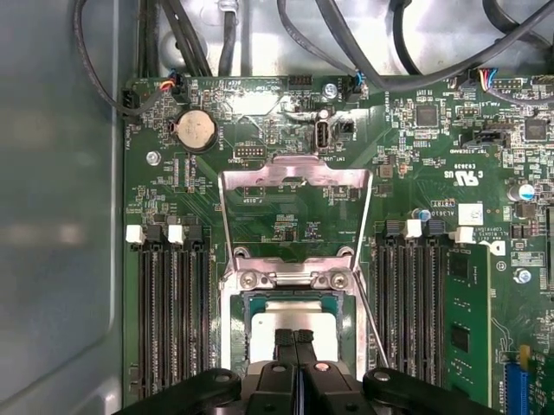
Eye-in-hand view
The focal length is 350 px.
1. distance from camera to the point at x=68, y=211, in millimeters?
Roughly 140 mm.
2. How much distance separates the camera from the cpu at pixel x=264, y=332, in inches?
Roughly 6.6 in from the viewpoint.
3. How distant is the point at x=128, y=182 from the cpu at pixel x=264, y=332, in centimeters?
Just about 10.5 cm.
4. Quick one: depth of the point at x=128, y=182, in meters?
About 0.183 m.
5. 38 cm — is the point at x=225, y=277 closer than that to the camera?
yes
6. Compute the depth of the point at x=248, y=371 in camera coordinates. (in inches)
Maybe 4.5 in.
